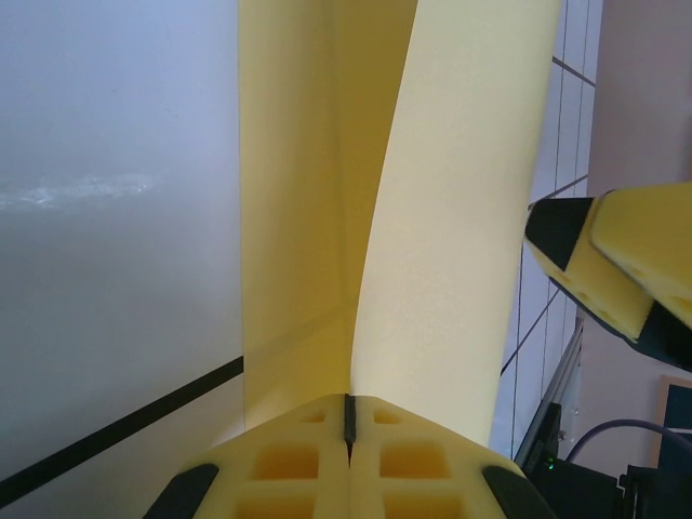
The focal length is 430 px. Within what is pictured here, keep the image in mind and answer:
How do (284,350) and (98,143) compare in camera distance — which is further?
(284,350)

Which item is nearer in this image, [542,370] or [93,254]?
[93,254]

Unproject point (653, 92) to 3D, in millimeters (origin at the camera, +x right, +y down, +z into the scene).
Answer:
(363, -199, 496)

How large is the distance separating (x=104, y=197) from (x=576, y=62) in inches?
16.90

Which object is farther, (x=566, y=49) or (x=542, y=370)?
(x=542, y=370)

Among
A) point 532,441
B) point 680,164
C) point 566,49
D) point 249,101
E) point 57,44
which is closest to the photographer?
point 57,44

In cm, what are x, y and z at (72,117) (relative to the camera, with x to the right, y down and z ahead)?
(-4.0, -2.2, 6.3)

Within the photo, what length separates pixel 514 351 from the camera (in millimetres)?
297

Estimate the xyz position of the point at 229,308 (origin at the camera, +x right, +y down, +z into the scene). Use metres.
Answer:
(-0.024, 0.010, 0.091)

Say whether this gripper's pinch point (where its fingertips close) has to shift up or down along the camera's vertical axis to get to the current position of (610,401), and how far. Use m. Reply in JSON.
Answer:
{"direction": "down", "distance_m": 0.171}

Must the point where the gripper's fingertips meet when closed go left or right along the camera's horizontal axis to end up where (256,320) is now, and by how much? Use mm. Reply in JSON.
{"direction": "left", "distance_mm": 21}

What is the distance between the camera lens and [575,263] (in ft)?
0.508

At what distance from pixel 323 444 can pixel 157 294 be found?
40 mm

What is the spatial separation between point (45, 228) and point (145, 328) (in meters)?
0.023

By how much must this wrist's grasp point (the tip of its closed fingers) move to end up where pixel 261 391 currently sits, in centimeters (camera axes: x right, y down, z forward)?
(-2.1, -0.4, 0.7)

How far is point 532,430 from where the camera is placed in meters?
0.382

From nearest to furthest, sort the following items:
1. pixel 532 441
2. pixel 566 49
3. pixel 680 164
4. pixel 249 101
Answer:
pixel 249 101, pixel 566 49, pixel 532 441, pixel 680 164

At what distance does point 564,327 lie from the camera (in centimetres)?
48.0

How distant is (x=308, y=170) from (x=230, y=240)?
29 millimetres

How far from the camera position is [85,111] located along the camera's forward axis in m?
0.065

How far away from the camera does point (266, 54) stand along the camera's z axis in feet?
0.300

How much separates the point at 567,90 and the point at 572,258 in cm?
26.6

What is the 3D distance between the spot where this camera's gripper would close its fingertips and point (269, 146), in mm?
62

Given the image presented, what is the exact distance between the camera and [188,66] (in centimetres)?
7.7

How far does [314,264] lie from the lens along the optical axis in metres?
0.112

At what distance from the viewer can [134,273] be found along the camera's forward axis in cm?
7.3
